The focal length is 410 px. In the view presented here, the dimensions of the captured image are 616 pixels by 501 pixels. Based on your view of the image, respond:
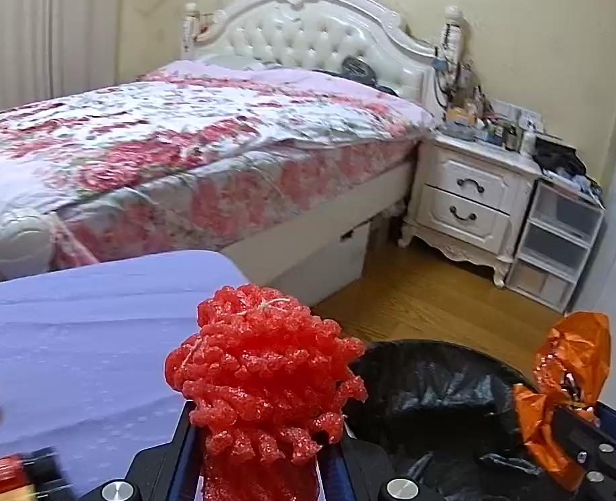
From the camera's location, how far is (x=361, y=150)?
4.198ft

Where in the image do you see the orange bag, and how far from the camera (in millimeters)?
(569, 371), 175 millimeters

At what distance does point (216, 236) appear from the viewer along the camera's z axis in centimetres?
83.9

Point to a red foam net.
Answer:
(263, 390)

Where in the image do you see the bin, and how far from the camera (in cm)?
(433, 404), 40.6 cm

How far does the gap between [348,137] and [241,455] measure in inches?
47.00

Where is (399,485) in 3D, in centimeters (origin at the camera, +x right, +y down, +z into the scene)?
(1.9, 4.5, 7.0)

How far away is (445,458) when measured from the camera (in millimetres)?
396

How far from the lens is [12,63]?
6.648 ft

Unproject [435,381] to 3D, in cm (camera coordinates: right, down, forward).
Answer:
(14.2, 13.8, 41.8)

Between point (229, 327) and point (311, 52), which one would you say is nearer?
point (229, 327)

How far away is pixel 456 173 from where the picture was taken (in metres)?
1.663

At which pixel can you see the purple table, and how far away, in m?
[51, 343], 0.260 m

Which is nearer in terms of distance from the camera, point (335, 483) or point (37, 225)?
point (335, 483)

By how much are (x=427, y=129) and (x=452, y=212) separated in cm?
37.1

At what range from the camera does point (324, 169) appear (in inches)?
44.30

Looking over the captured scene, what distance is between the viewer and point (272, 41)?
7.463 ft

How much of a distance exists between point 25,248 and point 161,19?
3.055 meters

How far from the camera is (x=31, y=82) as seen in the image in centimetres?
220.4

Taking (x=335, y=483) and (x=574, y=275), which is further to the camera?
(x=574, y=275)

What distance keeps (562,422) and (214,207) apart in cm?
73.5
